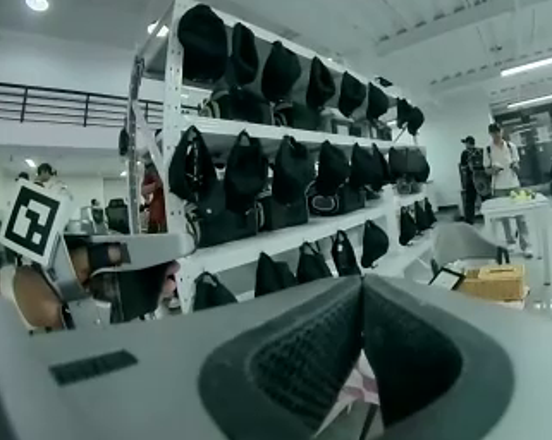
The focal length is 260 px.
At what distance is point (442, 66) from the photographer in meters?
2.968

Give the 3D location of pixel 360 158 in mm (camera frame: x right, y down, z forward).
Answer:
(411, -297, 1221)

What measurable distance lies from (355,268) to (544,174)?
16.535 ft

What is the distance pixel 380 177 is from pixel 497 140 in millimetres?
2198

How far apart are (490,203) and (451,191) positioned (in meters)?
2.518

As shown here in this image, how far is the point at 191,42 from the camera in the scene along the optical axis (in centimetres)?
69.5

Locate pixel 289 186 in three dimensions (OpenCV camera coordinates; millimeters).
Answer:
(47, -120, 957)

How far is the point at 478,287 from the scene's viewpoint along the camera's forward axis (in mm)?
814

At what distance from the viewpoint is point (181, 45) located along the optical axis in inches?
28.40

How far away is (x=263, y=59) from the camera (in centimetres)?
102.6

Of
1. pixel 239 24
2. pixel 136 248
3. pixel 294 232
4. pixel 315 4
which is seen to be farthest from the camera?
pixel 315 4

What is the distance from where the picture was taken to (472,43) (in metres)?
2.200

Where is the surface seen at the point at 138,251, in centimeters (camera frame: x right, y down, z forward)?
(-13.5, 3.5, 26.5)

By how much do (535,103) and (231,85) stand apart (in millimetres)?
5598

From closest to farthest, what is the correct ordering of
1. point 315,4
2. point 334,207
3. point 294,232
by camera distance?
point 294,232
point 334,207
point 315,4

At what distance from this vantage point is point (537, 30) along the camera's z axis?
156.9 centimetres

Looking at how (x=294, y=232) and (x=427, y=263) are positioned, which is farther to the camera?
(x=427, y=263)

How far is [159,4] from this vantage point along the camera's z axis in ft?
5.971

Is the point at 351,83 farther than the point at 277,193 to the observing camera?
Yes

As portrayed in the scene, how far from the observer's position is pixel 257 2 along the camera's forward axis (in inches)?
73.14

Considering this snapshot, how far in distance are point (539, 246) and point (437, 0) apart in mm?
3070

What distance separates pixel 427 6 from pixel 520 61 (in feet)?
8.421

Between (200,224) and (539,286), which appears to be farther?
(539,286)
